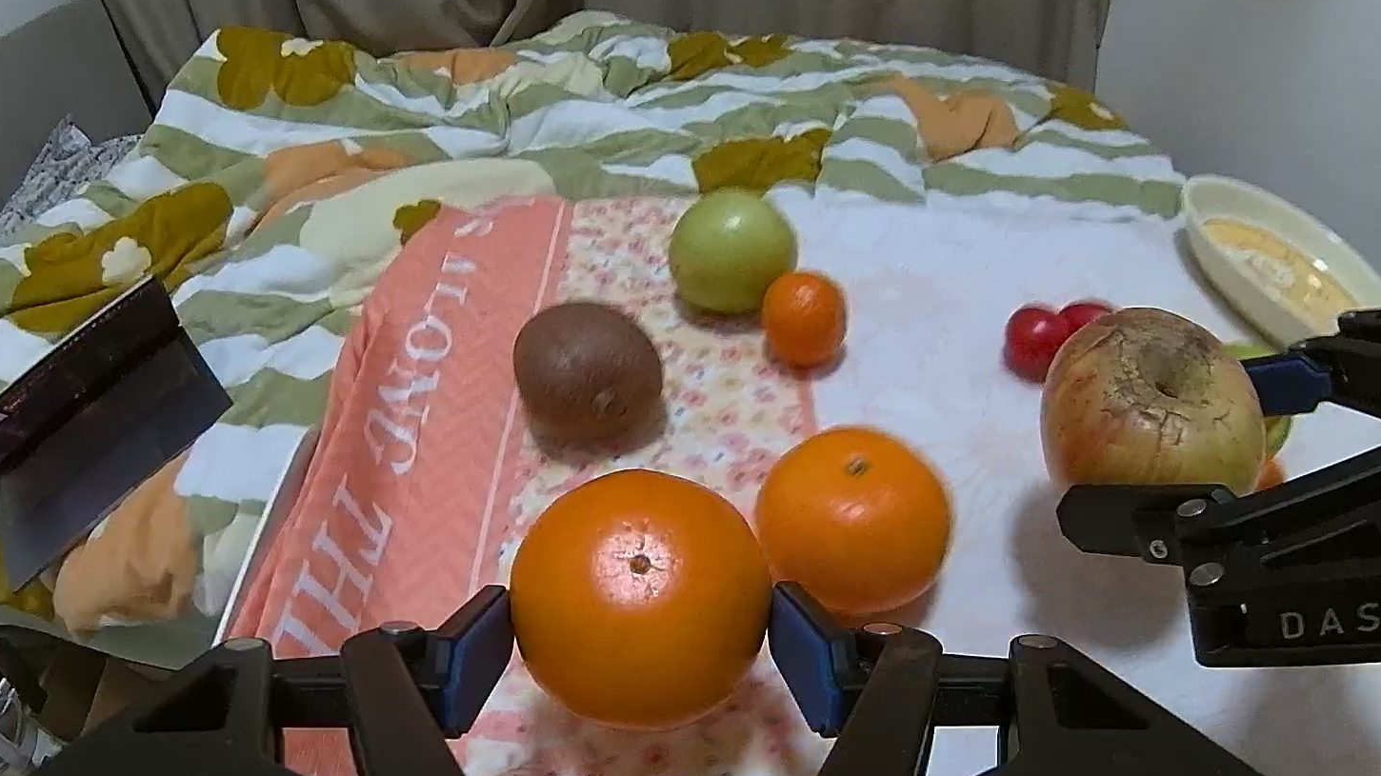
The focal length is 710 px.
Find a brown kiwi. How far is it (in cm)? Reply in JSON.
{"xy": [589, 373], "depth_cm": 23.4}
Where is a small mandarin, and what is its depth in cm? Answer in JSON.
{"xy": [802, 317], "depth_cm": 26.3}
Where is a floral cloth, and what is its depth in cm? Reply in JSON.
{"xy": [720, 384], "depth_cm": 27.6}
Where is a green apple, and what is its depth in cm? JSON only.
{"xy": [732, 249], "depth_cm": 27.7}
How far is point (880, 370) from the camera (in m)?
0.28
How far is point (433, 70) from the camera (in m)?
0.94
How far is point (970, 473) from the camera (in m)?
0.24
